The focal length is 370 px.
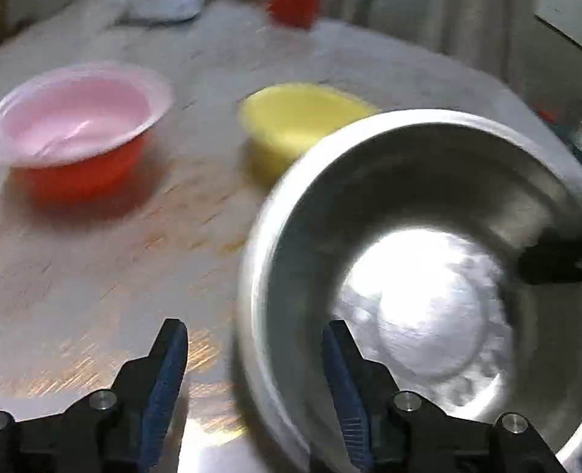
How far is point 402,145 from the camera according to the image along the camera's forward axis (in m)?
0.15

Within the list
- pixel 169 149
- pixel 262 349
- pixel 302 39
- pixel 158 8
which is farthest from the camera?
pixel 302 39

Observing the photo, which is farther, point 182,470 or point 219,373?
point 219,373

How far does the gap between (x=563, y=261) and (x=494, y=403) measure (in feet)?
0.24

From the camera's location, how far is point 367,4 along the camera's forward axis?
1478 mm

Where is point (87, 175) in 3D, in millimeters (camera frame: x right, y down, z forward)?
(-105, -32, 172)

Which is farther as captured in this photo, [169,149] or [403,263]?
[169,149]

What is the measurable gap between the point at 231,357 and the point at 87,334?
70mm

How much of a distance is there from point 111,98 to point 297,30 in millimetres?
450

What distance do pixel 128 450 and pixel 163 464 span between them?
80 millimetres

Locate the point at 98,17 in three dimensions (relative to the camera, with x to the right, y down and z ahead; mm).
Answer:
(-304, -358, 470)

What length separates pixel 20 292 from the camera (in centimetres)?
15.5

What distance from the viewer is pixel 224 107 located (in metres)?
0.32

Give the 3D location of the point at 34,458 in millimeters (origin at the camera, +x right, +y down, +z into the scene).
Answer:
(-54, 50, 57)

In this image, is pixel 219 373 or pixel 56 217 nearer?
pixel 219 373

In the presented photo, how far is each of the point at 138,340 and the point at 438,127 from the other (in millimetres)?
166

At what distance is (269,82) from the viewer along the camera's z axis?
0.38 meters

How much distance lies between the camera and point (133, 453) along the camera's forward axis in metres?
0.06

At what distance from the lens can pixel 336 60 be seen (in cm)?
49.2

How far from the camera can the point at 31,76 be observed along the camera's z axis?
0.31m

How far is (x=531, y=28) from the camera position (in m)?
1.32

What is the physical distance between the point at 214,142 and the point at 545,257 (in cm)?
23.8

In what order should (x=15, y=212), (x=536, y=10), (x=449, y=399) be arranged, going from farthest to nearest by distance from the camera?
(x=536, y=10)
(x=15, y=212)
(x=449, y=399)
